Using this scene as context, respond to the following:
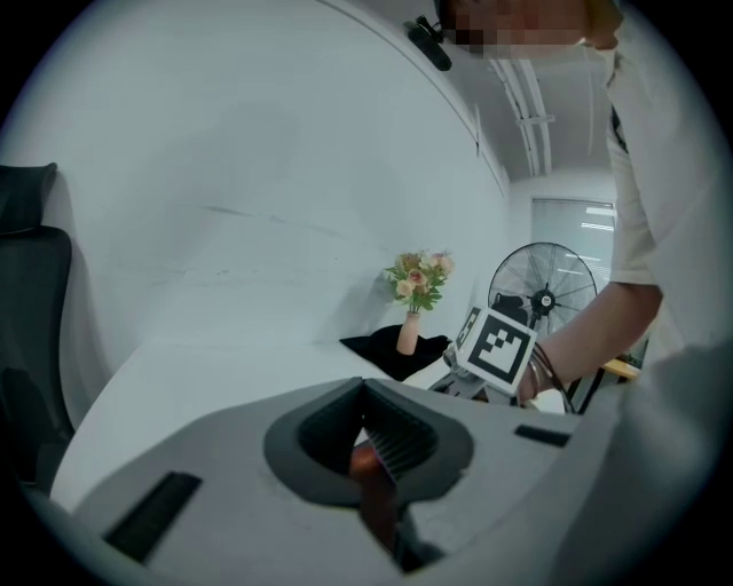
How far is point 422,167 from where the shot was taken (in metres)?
0.60

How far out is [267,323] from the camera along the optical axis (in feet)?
1.26

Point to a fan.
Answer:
(543,303)

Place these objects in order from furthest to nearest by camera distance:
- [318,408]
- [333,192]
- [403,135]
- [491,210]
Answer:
[491,210] > [403,135] > [333,192] > [318,408]

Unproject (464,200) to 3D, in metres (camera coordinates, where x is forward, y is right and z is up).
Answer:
(0.869, 0.580, 0.548)

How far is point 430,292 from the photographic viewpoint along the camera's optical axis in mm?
434

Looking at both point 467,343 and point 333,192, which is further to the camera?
point 333,192

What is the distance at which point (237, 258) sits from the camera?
12.55 inches

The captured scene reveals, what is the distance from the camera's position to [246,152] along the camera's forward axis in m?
0.27

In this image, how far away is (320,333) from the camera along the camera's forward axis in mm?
481

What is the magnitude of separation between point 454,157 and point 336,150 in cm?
76.0

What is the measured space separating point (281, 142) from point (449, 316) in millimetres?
1093

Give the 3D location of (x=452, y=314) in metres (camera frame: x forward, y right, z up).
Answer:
(1.006, 0.541, -0.131)

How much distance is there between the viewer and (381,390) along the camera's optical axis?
8.8cm

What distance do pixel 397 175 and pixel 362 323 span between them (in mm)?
534

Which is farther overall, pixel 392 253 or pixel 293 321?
pixel 392 253

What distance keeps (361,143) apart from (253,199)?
361mm

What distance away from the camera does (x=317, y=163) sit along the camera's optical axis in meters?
0.37
